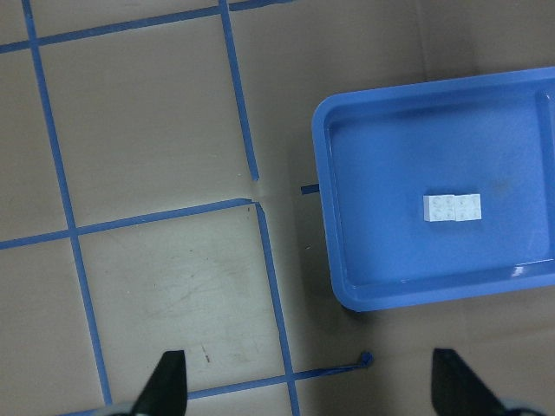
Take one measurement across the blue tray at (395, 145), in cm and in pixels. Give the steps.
Physical span ≈ 26.3 cm
Opposite edges: (431, 83), (459, 298)
Span in pixels = √((459 - 431)² + (298 - 83)²) = 217 px
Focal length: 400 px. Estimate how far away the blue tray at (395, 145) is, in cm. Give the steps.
Distance = focal length · physical span / span in pixels = 400 · 26.3 / 217 = 48.5 cm
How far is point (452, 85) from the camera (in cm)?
47.6
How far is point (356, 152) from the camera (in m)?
0.51
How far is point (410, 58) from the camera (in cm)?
50.7
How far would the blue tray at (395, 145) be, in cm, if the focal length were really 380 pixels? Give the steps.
Distance = focal length · physical span / span in pixels = 380 · 26.3 / 217 = 46.1 cm
